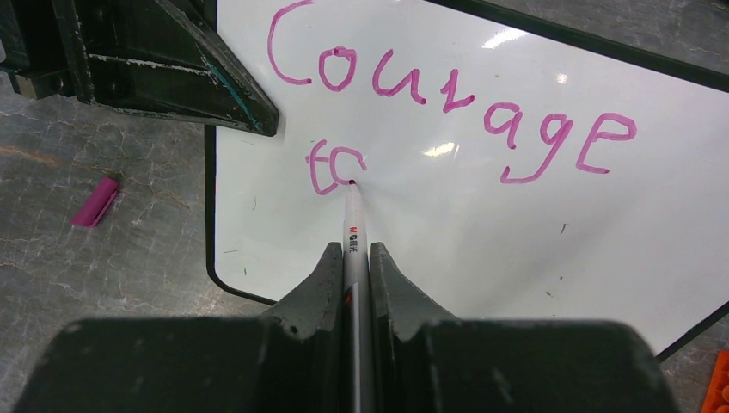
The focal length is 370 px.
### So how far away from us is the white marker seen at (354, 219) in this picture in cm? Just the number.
16.0

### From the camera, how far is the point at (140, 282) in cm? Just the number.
27.5

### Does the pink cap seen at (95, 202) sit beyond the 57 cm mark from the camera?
no

